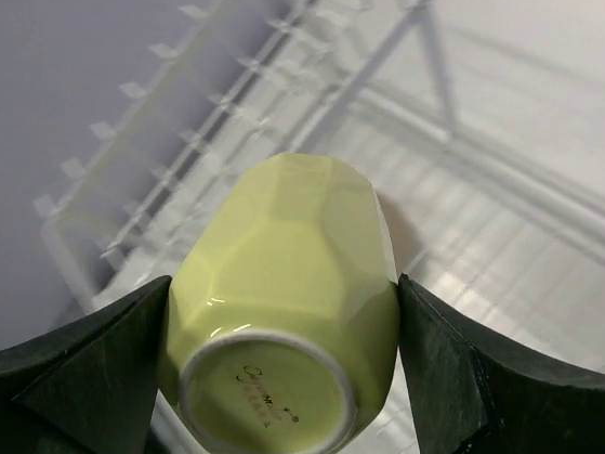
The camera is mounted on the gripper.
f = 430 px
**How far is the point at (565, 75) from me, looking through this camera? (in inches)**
17 inches

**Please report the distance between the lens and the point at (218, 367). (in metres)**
0.11 metres

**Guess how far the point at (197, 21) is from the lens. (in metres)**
0.56 metres

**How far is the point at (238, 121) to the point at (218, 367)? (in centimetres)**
56 centimetres

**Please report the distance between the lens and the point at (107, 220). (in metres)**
0.63 metres

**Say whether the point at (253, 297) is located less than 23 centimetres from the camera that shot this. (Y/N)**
Y

